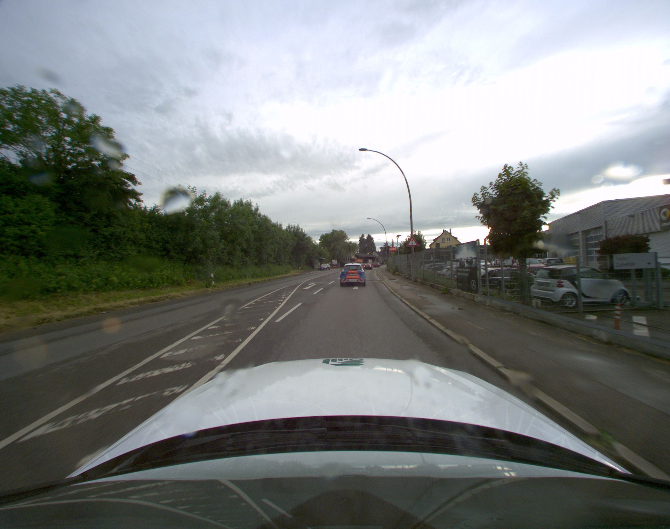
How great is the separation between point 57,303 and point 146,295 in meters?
3.22

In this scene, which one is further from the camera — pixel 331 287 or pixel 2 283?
pixel 331 287

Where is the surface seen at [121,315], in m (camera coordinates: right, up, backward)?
(-7.00, -1.67, -8.03)

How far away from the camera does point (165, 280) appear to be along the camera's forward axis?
45.8 ft

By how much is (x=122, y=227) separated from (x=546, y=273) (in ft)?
64.6

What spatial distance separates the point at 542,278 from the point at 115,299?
17593 millimetres

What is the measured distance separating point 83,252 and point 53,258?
1.56m

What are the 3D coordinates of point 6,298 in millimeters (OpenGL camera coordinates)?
(-10164, -1069, -7640)

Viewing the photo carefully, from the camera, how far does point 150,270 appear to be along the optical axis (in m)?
13.6

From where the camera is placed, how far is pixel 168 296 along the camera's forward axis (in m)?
11.8

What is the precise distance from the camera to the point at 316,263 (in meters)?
60.6

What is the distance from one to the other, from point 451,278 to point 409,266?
33.4 feet

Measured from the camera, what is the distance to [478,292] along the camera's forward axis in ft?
28.0

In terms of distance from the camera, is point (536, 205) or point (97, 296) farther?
point (97, 296)

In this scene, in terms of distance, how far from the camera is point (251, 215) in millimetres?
31103

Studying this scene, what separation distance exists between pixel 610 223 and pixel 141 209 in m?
38.9

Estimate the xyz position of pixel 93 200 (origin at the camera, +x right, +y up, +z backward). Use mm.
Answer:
(-11371, 2852, -11601)

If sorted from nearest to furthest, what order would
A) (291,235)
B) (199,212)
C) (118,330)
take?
(118,330) < (199,212) < (291,235)

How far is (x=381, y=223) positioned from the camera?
4874cm

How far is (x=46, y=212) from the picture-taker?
394 inches

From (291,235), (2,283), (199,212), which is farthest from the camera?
(291,235)

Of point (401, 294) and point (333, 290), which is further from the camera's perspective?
point (333, 290)

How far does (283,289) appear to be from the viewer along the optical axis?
14885mm
